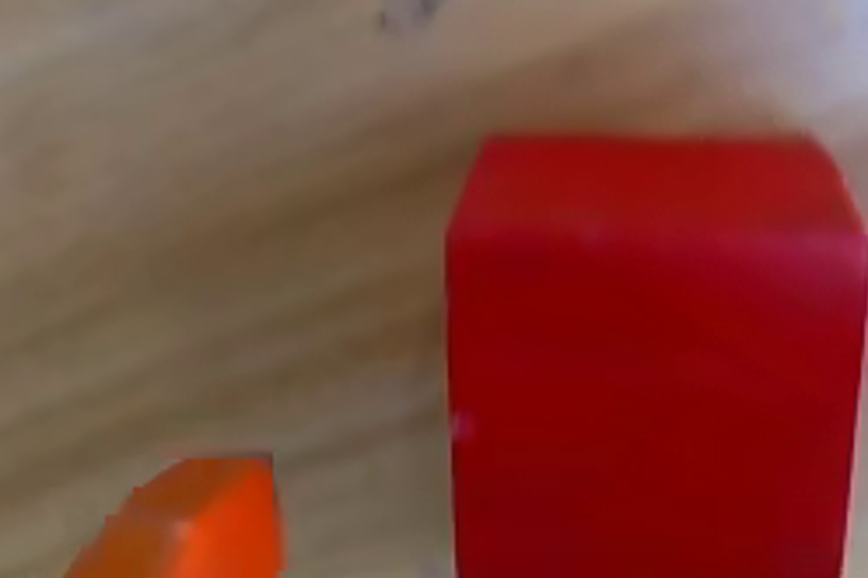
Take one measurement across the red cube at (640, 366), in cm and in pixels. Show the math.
Actual span ≈ 3.9 cm
Opposite edges: (449, 366), (862, 366)
Span in the image = 862 - 449 = 413 px
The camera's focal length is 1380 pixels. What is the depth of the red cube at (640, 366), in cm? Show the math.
Distance from the camera = focal length * actual span / span in the image = 1380 * 3.9 / 413 = 13.0 cm
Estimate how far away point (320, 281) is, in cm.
17.2
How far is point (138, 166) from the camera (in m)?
0.167
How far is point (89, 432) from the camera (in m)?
0.182
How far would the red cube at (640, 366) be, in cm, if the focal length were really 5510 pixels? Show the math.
Distance from the camera = focal length * actual span / span in the image = 5510 * 3.9 / 413 = 52.0 cm
